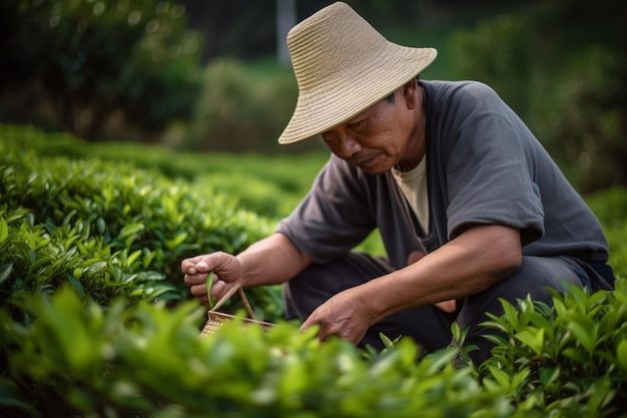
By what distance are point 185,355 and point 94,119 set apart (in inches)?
446

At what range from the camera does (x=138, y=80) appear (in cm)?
1091

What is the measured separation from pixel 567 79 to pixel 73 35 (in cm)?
1051

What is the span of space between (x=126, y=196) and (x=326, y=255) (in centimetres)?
103

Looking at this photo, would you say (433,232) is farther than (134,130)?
No

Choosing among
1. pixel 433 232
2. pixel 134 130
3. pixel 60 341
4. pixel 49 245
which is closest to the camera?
pixel 60 341

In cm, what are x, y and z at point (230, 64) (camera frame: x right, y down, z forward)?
(-328, -572, 2423)

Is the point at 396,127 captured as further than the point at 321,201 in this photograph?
No

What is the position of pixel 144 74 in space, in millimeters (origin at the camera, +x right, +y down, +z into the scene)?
(-3048, -2424, 11039)

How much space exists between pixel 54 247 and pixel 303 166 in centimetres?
1380

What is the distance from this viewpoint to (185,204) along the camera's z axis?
127 inches

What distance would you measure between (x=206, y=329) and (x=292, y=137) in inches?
30.9

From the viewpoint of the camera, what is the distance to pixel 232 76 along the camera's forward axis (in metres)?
24.1

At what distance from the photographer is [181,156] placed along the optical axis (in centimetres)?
1130

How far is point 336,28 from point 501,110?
2.37 feet

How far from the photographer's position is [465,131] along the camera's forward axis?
236cm

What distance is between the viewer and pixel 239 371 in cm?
121

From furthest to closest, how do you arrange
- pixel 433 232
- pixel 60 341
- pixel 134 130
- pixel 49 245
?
pixel 134 130 → pixel 433 232 → pixel 49 245 → pixel 60 341

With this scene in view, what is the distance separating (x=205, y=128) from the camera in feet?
76.7

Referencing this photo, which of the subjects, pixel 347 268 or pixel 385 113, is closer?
pixel 385 113

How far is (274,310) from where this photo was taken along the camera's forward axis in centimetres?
328

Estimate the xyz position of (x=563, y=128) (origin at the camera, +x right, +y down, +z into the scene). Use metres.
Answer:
(5.28, -1.69, 12.91)

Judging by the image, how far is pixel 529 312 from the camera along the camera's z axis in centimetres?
181
